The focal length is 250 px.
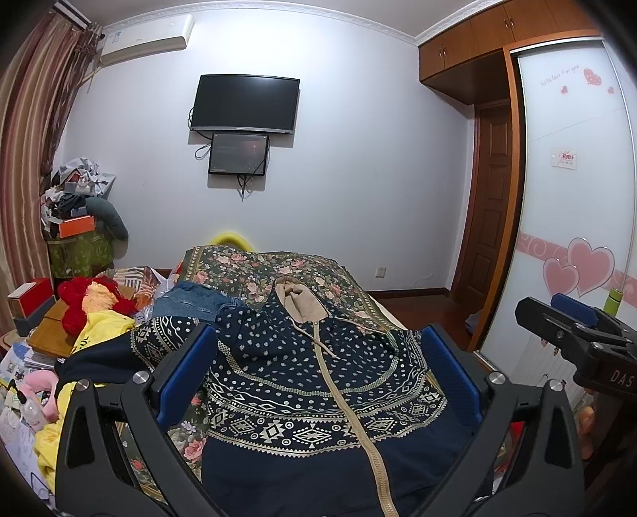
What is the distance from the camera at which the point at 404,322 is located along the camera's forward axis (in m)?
1.787

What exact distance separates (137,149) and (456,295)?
10.231 ft

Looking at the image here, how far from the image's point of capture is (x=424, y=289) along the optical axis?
229.8cm

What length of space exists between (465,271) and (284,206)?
5.888ft

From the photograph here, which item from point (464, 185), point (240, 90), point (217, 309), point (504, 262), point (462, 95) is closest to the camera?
point (217, 309)

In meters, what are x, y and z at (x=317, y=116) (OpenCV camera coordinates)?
(-0.009, -1.027, 1.592)

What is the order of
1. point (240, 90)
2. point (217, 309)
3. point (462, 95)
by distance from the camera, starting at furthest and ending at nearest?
point (462, 95) > point (240, 90) > point (217, 309)

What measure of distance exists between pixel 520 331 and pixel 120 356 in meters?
1.570

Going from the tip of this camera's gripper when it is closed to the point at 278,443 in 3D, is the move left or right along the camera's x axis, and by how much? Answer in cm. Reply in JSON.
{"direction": "left", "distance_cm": 5.3}

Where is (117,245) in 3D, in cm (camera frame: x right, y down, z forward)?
(-160.1, -8.2, 144.6)

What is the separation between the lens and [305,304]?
0.666 meters

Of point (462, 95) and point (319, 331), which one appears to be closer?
point (319, 331)

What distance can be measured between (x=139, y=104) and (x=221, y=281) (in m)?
1.647

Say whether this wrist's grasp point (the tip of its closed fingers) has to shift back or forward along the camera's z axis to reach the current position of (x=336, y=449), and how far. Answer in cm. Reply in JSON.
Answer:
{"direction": "forward", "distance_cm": 9.6}

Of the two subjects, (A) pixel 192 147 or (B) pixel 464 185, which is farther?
(B) pixel 464 185

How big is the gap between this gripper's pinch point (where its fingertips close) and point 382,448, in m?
0.231

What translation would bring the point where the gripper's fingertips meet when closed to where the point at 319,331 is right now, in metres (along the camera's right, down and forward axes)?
(0.000, 0.153, 0.457)

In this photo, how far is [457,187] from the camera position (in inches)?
81.49

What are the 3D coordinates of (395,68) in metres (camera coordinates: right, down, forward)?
(0.668, -1.635, 1.592)

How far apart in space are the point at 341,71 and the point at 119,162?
1.865 meters

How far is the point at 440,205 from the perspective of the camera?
6.805ft

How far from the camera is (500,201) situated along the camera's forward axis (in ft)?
5.404

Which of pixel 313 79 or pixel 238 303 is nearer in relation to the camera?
pixel 238 303

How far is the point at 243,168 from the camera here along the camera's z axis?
1.510m

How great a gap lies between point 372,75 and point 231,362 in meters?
2.140

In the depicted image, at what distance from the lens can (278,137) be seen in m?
1.570

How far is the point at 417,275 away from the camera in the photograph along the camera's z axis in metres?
2.229
